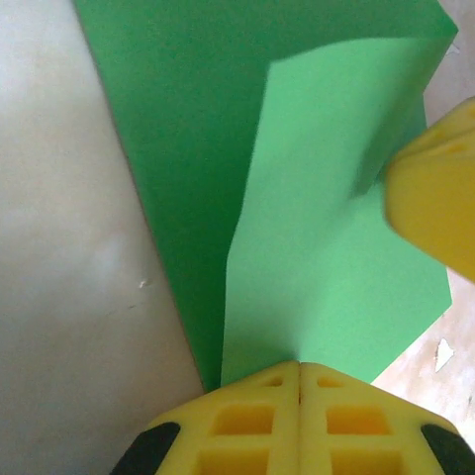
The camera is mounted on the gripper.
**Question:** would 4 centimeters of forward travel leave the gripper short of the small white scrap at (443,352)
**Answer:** yep

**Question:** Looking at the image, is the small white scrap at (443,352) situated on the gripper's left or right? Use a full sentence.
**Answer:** For alignment with the small white scrap at (443,352), the direction of travel is right.

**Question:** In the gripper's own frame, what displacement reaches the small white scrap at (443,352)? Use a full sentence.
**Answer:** The TCP reaches the small white scrap at (443,352) after a tool-frame translation of 5.9 centimeters to the right, 3.8 centimeters down and 5.3 centimeters forward.

